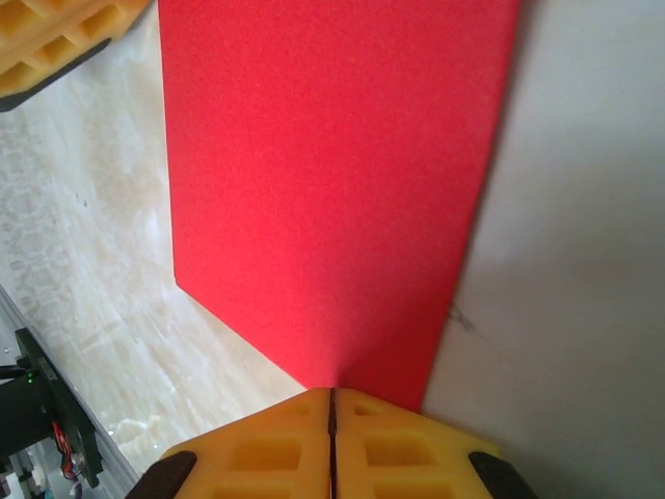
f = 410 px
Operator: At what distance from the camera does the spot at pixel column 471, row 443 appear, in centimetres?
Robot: 6.5 centimetres
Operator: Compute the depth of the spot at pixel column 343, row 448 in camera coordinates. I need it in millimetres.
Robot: 64 millimetres
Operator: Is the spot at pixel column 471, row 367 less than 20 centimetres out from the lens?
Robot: yes
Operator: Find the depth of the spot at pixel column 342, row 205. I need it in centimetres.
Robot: 7.8 centimetres
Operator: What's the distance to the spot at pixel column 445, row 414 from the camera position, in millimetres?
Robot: 75 millimetres
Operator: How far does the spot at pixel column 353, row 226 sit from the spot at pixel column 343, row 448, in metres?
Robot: 0.039 metres
